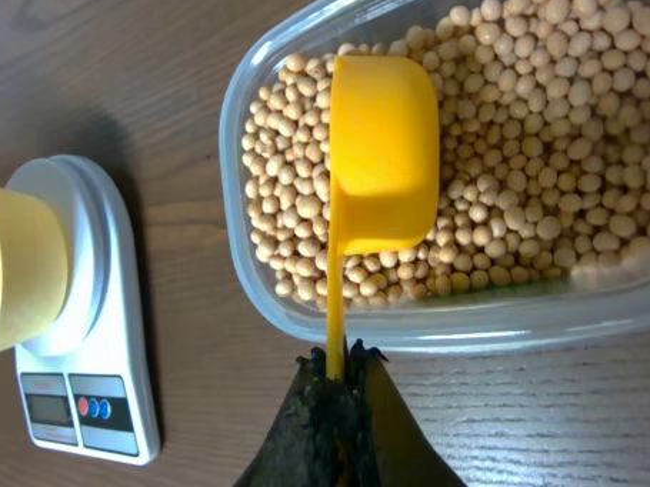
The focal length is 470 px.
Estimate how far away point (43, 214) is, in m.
0.298
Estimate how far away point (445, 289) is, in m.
0.154
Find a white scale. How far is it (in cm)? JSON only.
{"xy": [82, 363], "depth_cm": 32.3}
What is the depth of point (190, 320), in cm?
29.6
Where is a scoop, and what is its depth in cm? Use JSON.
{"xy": [383, 93], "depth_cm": 13.2}
